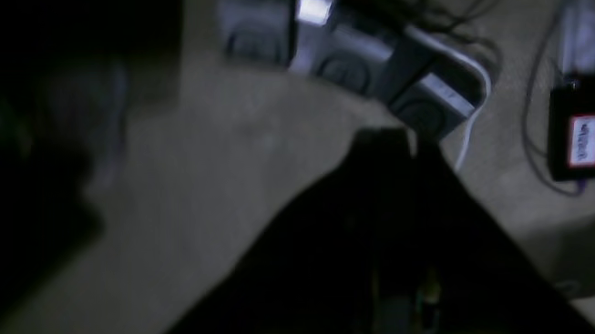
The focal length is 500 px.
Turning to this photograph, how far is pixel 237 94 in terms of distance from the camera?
713 millimetres

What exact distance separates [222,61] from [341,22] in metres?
0.17

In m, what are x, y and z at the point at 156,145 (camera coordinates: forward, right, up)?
(0.764, -0.197, 0.030)

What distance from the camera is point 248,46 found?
0.67 m

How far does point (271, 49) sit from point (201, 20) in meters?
0.10

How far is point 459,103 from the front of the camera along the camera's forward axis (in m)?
0.64

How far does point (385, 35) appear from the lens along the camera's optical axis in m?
0.62

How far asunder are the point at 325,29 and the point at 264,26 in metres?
0.08

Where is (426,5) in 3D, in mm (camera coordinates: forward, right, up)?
(602, 160, 200)

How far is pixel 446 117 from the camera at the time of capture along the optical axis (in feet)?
2.11

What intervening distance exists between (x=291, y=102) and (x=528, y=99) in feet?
1.06

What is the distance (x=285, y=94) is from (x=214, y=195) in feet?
0.66

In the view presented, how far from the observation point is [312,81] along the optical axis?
68.9cm

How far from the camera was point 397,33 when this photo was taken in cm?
61.7

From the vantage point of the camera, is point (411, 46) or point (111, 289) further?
point (111, 289)

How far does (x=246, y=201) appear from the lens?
787 mm

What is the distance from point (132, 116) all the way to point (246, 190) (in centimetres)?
18.6

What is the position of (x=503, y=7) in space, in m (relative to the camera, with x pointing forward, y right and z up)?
(0.577, 0.250, 0.196)

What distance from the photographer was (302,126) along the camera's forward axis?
719mm
